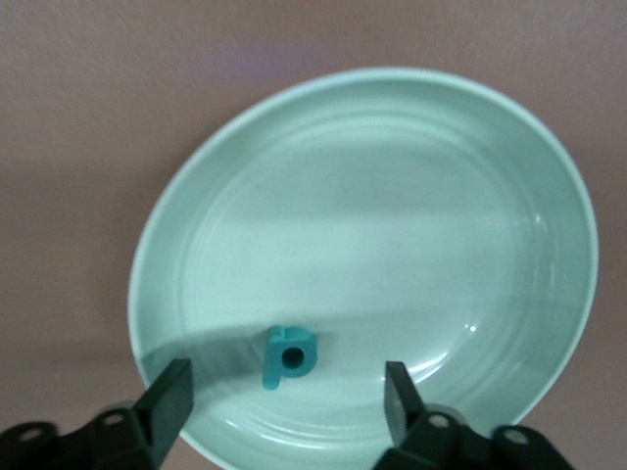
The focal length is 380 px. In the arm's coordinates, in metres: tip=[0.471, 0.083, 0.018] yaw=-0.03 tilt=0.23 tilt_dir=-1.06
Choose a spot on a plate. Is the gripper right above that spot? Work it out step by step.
Plate: at (395, 212)
Spot straight below the gripper: (289, 357)
Gap right in the picture ≈ 0.048 m
Gap up in the picture ≈ 0.065 m
Picture right, in the arm's axes = (cos(yaw), sin(yaw)) = (cos(-0.03), sin(-0.03)) = (1.000, -0.030)
Picture up, in the arm's axes = (-sin(yaw), cos(yaw)) = (0.030, 1.000)
Move = gap right × picture right + gap up × picture up = 0.048 × (1.000, -0.030) + 0.065 × (0.030, 1.000) = (0.050, 0.064) m
New position = tip + move = (0.471, 0.083) + (0.050, 0.064) = (0.521, 0.147) m
Length of the move = √(0.050² + 0.064²) = 0.081 m
Lined up (within 0.02 m)? 0.081 ≥ 0.02, so no
